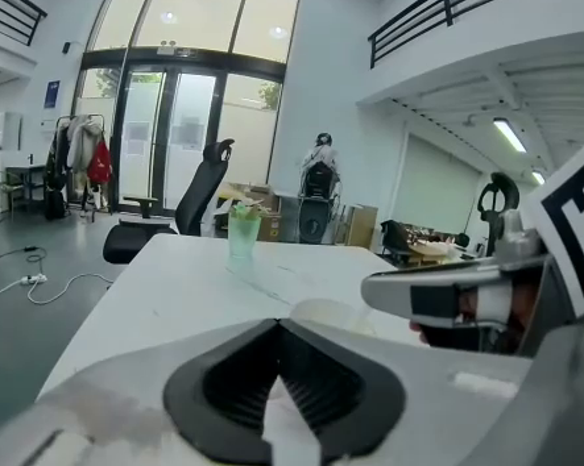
From the vase at pixel (244, 233) to the point at (255, 138) it is 8.5 ft.
In this image, the depth of the point at (203, 103) is roughly 7.4 ft.
Looking at the point at (394, 192) and the vase at pixel (244, 233), the camera sits closer to the vase at pixel (244, 233).
The z-distance from the camera to the point at (313, 124) is 8.2 ft.
The distance from the camera to the point at (444, 207) minus the distance to the point at (288, 115) comes out to 4.4 ft.
The point at (313, 124) and the point at (284, 238) sit about 5.3 ft from each other.
From where the picture was taken, the point at (255, 138) is about 8.6 ft away.
